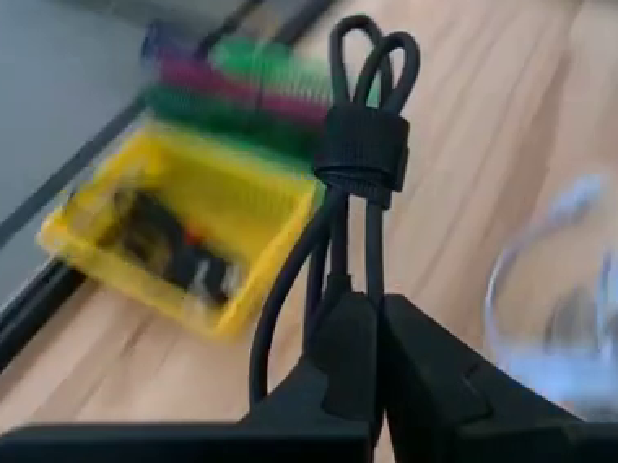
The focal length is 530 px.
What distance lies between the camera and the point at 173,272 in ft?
1.135

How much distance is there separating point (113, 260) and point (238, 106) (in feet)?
0.477

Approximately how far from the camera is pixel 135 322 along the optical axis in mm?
367

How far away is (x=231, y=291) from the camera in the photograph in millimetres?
345

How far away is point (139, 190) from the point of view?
399mm

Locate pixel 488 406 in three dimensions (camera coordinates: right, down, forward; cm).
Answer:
(2.1, 2.1, 6.1)

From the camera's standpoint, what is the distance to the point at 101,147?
68.57 inches

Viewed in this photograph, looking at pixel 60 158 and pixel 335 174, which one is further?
pixel 60 158

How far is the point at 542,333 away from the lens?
12.94 inches

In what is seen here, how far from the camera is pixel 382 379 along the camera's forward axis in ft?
0.292

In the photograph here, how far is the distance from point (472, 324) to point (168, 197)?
0.246 meters

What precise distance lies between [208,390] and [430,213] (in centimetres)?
20.2

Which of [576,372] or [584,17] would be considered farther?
[584,17]

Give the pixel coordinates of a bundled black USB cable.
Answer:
(352, 177)

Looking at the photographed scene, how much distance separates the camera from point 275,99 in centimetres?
40.6

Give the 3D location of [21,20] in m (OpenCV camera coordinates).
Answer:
(-1.215, -0.898, 2.268)

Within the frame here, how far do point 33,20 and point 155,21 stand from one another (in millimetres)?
554

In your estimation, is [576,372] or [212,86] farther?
[212,86]
